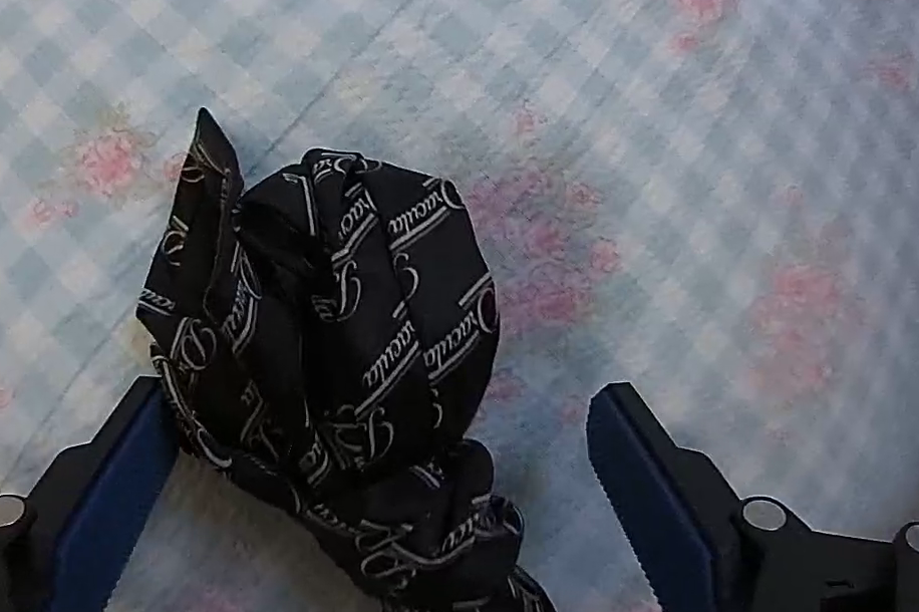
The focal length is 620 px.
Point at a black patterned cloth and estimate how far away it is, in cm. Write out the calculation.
Position in the image: (316, 311)
Edges: (194, 453), (482, 396)
Span in pixels = sqrt((482 - 194)^2 + (453 - 396)^2) = 294 px
True span: about 5.1 cm
Distance from the camera = focal length * true span / span in pixels = 620 * 5.1 / 294 = 10.8 cm
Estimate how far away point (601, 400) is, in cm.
10.5
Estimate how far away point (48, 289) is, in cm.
10.9
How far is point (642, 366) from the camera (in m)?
0.124
